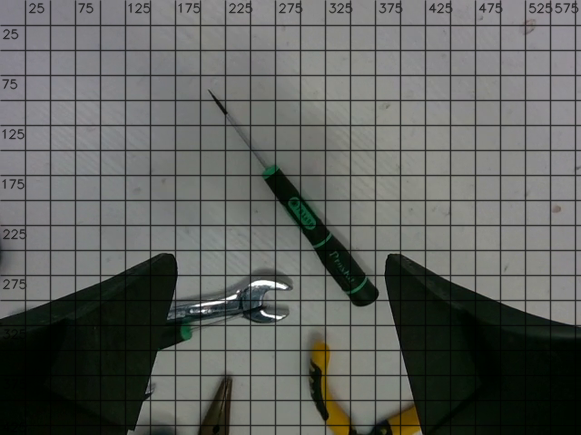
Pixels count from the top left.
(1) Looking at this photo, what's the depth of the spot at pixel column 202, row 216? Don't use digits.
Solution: Twenty centimetres.
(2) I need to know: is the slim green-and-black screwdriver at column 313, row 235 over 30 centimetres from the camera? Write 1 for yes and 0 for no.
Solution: 0
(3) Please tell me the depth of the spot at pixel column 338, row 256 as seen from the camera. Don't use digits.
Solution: Twenty centimetres.
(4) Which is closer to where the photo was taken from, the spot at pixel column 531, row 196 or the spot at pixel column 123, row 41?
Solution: The spot at pixel column 123, row 41.
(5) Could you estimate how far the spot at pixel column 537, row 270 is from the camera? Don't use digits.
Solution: Twenty-three centimetres.
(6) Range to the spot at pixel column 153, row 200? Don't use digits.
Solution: Nineteen centimetres.
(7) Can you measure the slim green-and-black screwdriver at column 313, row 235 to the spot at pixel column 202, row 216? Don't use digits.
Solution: Six centimetres.
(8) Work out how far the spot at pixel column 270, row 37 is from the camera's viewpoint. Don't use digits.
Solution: Seventeen centimetres.
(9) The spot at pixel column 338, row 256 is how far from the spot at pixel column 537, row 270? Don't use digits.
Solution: Fourteen centimetres.
